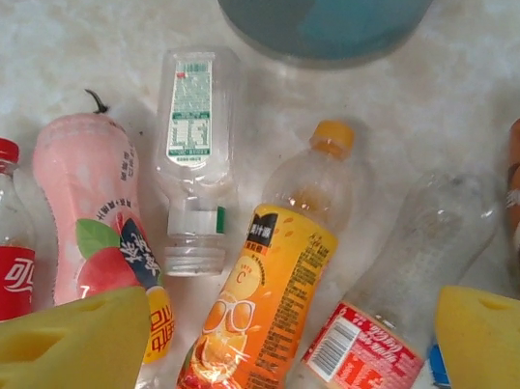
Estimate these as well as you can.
[request] In a horizontally flipped copy of this image, which side of the pink bottle seen at <87, 206> would the orange juice bottle seen at <271, 302> be on, left or right?
[reply] left
[request] Which direction should the orange juice bottle seen at <271, 302> be nudged, left or right, to bring it sideways toward the pink bottle seen at <87, 206> in the picture?
[reply] left
